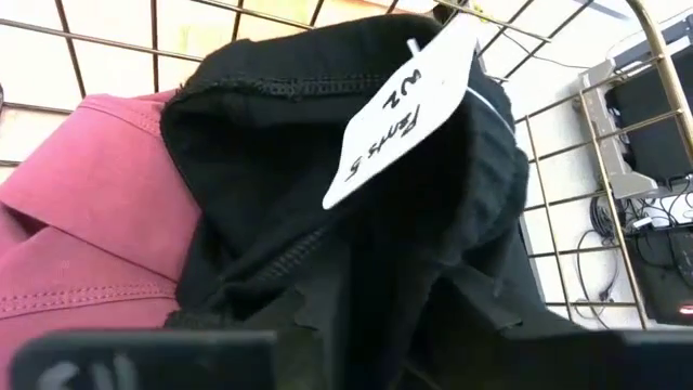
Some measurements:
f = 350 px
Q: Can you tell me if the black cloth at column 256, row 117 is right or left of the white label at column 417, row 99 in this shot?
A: Left.
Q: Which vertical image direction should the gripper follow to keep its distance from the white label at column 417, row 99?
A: Down.
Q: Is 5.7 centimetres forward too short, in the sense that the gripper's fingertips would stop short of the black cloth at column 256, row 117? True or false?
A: False.
